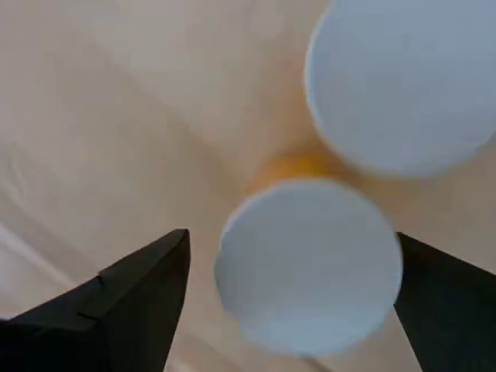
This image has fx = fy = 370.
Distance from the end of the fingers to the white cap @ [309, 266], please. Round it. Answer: 2 cm
